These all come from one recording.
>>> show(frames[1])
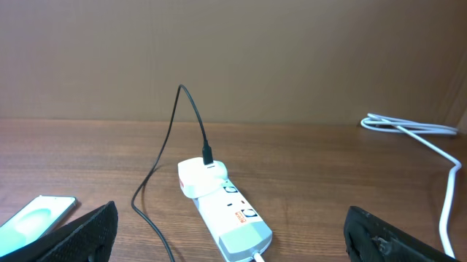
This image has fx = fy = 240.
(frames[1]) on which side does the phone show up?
Left
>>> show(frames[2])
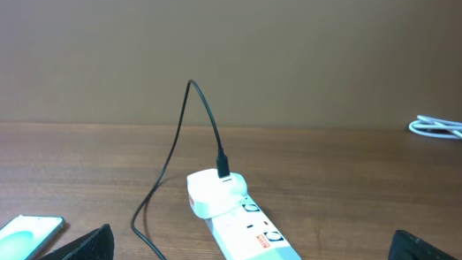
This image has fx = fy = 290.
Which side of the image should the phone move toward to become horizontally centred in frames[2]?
Right
